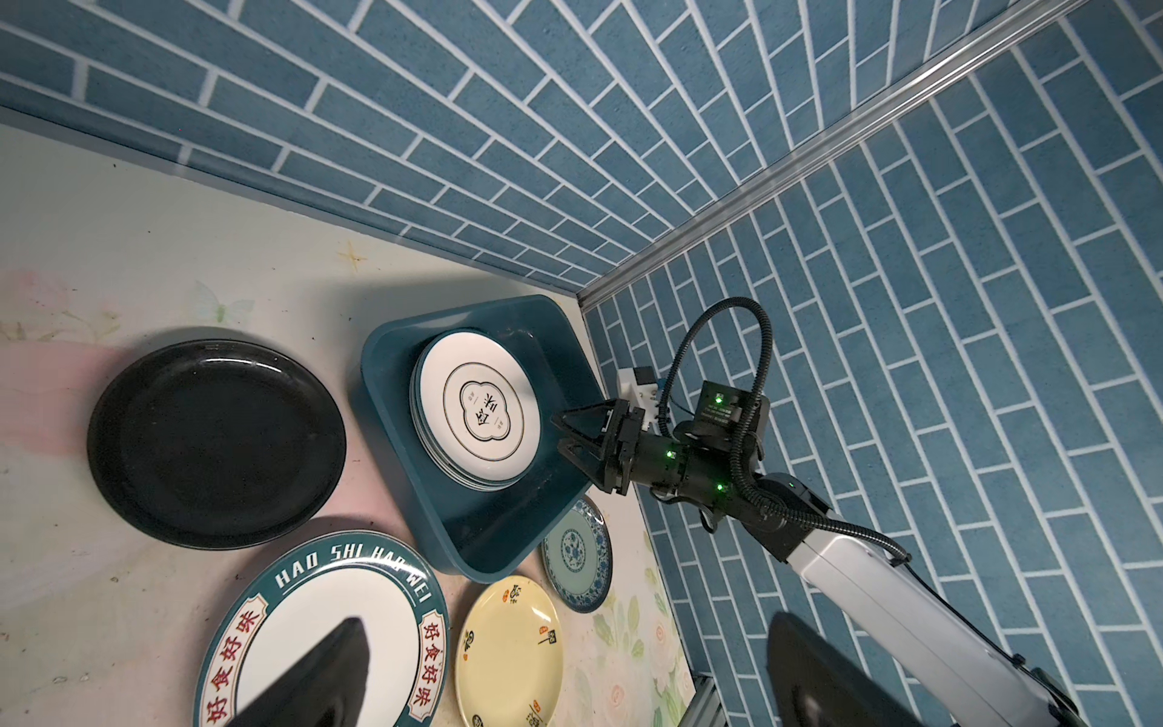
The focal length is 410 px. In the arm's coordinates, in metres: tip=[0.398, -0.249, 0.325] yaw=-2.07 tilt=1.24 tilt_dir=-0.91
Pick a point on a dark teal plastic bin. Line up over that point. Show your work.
Dark teal plastic bin: pixel (478, 531)
Where the gripper would land: (192, 672)
Gap right in the picture ≈ 0.208 m
Gap up in the picture ≈ 0.127 m
Picture right, in the arm's axes = (cos(yaw), sin(yaw)) = (cos(-2.07), sin(-2.07)) = (-0.479, -0.878)
Picture up, in the arm's axes = (-sin(yaw), cos(yaw)) = (0.878, -0.479)
Move = gap right × picture right + gap up × picture up = 0.208 × (-0.479, -0.878) + 0.127 × (0.878, -0.479) = (0.012, -0.243) m
Target = tip + move = (0.398, -0.249) + (0.012, -0.243) = (0.410, -0.492) m
Length of the move = √(0.012² + (-0.243)²) = 0.243 m
Lined up before moving (within 0.02 m)? 0.243 ≥ 0.02, so no
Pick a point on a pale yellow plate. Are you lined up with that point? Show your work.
Pale yellow plate: pixel (510, 655)
Where the gripper would land: (192, 672)
Gap right in the picture ≈ 0.274 m
Gap up in the picture ≈ 0.018 m
Picture right, in the arm's axes = (cos(yaw), sin(yaw)) = (cos(-2.07), sin(-2.07)) = (-0.479, -0.878)
Picture up, in the arm's axes = (-sin(yaw), cos(yaw)) = (0.878, -0.479)
Move = gap right × picture right + gap up × picture up = 0.274 × (-0.479, -0.878) + 0.018 × (0.878, -0.479) = (-0.115, -0.249) m
Target = tip + move = (0.398, -0.249) + (-0.115, -0.249) = (0.283, -0.498) m
Length of the move = √((-0.115)² + (-0.249)²) = 0.274 m
Lined up (within 0.02 m)? 0.274 ≥ 0.02, so no
